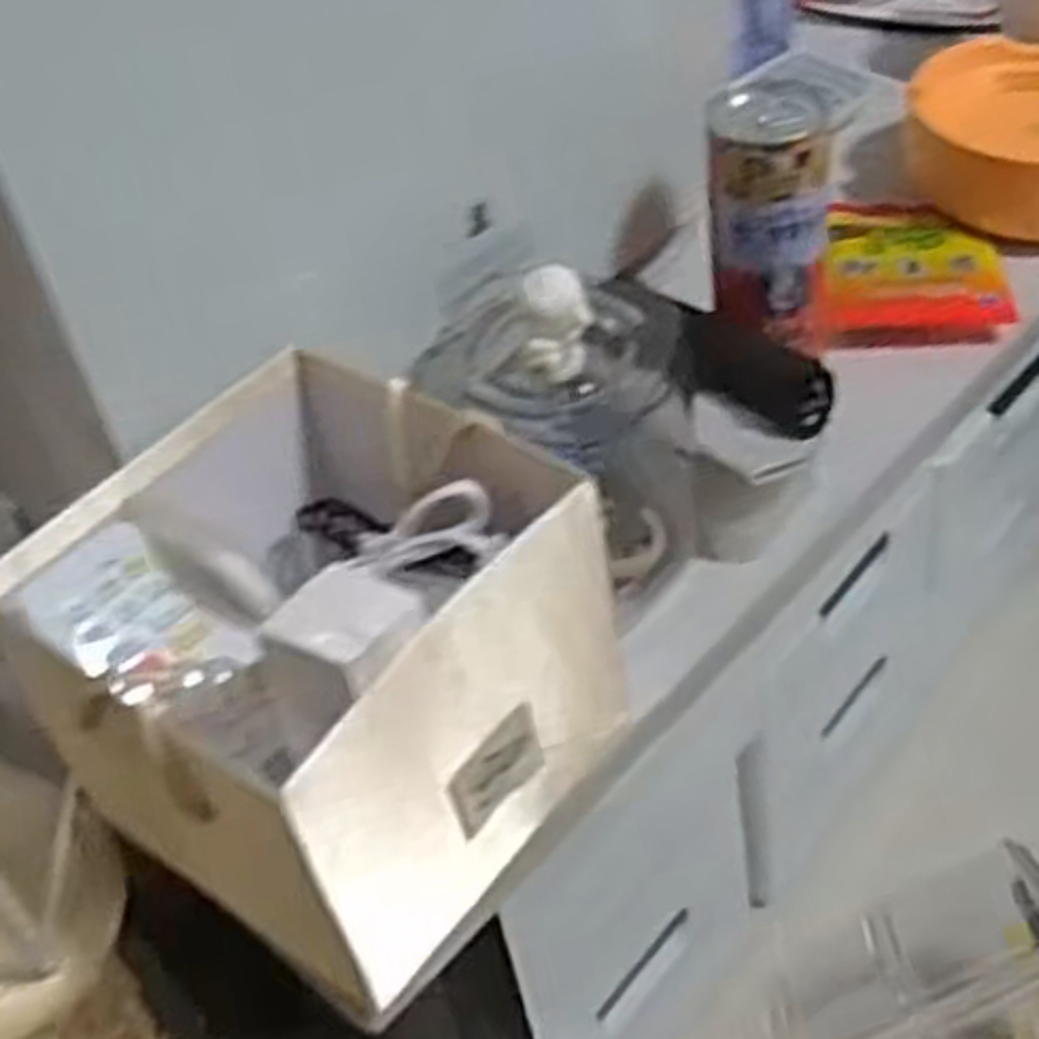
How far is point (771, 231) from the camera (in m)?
0.58
